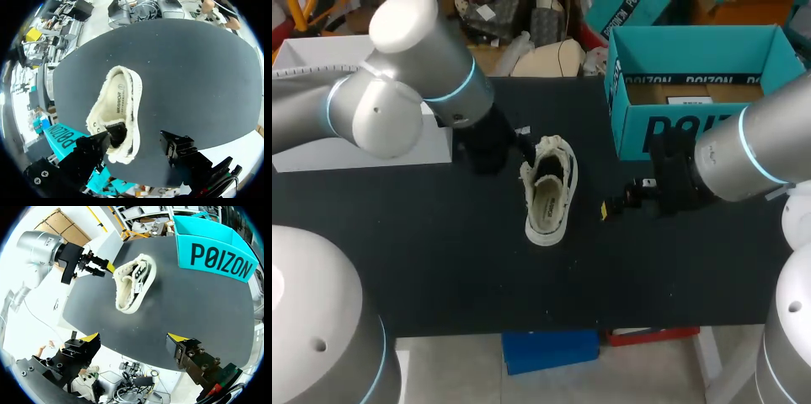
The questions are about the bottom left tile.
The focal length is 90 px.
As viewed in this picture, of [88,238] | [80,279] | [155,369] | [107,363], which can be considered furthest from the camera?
[88,238]

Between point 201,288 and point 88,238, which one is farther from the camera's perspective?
point 88,238

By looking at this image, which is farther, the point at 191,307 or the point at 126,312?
the point at 126,312

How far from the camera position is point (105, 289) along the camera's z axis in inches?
17.10

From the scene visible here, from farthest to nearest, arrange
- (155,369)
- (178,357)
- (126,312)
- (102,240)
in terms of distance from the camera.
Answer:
(155,369)
(102,240)
(126,312)
(178,357)

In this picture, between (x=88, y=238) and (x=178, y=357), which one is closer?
(x=178, y=357)

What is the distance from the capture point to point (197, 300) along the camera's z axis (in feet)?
0.791

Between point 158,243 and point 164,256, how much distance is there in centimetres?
13.8

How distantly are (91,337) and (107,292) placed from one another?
13.69 inches

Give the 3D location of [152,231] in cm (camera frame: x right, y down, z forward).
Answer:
(38.5, -139.8, 125.7)

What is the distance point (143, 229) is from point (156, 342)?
2.626m

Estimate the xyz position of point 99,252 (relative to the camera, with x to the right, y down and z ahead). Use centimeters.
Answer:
(-17.1, -27.6, 39.5)

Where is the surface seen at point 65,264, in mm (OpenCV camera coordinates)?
(-180, -108, 173)

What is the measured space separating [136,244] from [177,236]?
377mm

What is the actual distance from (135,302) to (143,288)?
54mm

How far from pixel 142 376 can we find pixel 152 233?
217.8 cm

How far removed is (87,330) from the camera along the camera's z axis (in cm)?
38.9

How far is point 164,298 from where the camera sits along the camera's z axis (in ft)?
0.964

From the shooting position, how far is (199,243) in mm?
164

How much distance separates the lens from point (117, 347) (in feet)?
0.979

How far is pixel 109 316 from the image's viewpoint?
36.1 centimetres

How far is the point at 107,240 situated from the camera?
42.3 cm

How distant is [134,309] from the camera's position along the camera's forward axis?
0.978 feet
